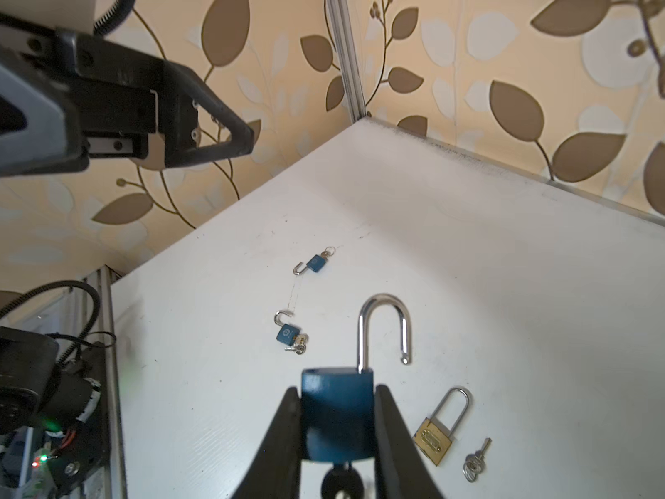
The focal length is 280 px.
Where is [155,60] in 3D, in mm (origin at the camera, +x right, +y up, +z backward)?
(-116, 117, -184)

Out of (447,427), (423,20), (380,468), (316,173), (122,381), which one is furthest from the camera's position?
(316,173)

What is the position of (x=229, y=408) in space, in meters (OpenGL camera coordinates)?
(-0.132, -0.191, -0.368)

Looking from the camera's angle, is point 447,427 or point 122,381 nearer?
point 447,427

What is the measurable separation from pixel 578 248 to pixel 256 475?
0.47 m

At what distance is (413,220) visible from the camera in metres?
0.48

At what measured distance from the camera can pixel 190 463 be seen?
0.34 metres

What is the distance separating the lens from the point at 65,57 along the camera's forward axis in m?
0.15

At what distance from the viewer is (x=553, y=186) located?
442 mm

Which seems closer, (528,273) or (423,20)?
(528,273)

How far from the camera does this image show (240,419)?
355 mm

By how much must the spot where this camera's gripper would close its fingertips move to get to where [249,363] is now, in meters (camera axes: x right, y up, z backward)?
(-0.117, -0.101, -0.303)

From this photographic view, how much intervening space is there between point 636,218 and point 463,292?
0.26 meters

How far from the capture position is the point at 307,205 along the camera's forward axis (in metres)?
0.59

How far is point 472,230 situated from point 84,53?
18.07 inches

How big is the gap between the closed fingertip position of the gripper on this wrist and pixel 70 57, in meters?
0.21

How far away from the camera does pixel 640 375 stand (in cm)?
27.4

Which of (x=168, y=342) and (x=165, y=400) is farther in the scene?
(x=168, y=342)

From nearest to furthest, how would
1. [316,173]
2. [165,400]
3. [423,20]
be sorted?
1. [165,400]
2. [423,20]
3. [316,173]

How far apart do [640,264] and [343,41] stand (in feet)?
2.29

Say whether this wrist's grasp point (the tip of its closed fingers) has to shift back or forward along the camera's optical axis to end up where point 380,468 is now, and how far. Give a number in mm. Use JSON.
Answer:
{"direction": "back", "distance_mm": 25}

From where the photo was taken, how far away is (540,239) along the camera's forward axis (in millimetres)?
395

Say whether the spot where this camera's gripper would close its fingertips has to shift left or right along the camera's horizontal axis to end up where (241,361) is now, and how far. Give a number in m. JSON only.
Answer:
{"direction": "left", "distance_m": 0.129}

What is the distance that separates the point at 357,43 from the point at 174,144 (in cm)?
64.7

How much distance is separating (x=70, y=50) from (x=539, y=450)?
44.4 centimetres

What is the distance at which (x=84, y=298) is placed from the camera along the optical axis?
0.58 m

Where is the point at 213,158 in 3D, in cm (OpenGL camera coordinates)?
(-8.2, 6.0, -19.5)
